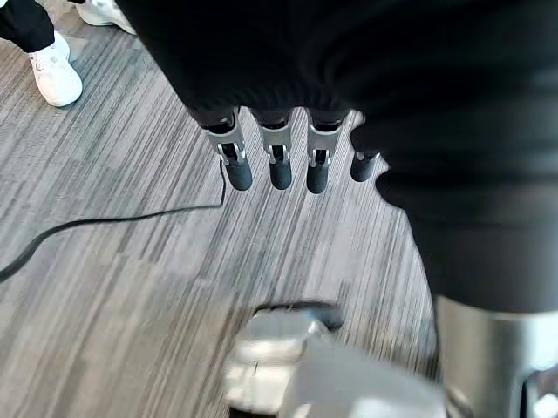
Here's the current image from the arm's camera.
Query: Compute the depth of the spot at x=268, y=64 in camera coordinates.
[A] 4.4 cm [B] 7.1 cm [C] 11.5 cm [D] 18.5 cm
Result: [B]
Query: Compute the depth of the spot at x=208, y=184 in camera coordinates.
[A] 69.2 cm [B] 108.5 cm
Result: [A]
Query: Compute the depth of the white shoe near x=57, y=75 in camera coordinates.
[A] 100.4 cm [B] 70.6 cm [C] 142.9 cm
Result: [B]
Query: Compute the depth of the spot at x=541, y=250 in camera coordinates.
[A] 24.1 cm [B] 12.2 cm [C] 6.2 cm [D] 47.4 cm
Result: [C]
Query: Compute the depth of the spot at x=158, y=267 in camera coordinates.
[A] 38.2 cm [B] 63.2 cm
Result: [B]
